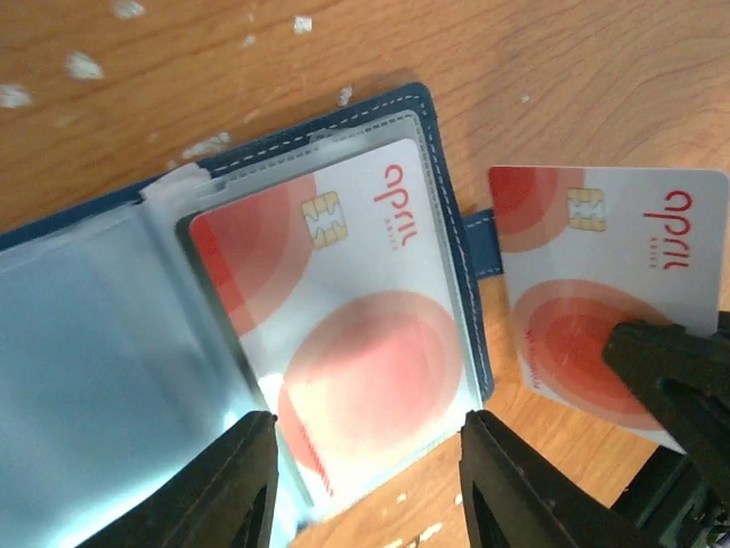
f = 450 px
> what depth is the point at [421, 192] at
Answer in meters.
0.108 m
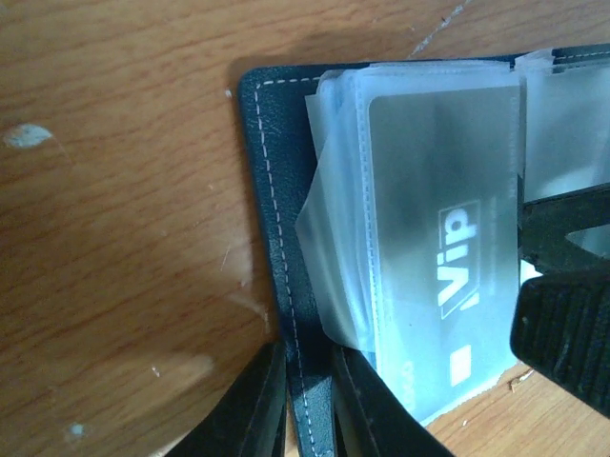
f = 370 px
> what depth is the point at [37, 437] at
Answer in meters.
0.074 m
